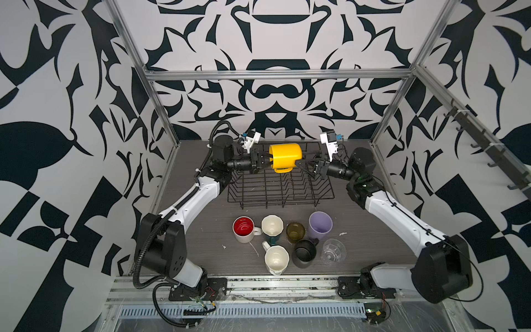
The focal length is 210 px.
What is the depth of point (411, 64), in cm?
93.5
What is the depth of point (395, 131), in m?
1.103
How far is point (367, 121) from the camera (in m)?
1.172
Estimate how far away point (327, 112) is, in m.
1.144
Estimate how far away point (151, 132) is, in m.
1.046
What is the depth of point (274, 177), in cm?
105.1
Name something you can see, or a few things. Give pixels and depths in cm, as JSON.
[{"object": "cream ceramic mug", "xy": [276, 257], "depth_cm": 81.1}, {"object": "black mug", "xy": [303, 255], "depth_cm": 82.9}, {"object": "cream faceted cup teal base", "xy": [272, 227], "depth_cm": 87.8}, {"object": "clear glass cup", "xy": [334, 252], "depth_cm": 83.1}, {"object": "lilac plastic cup", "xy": [320, 222], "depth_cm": 81.4}, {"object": "amber glass cup", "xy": [295, 232], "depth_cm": 87.6}]
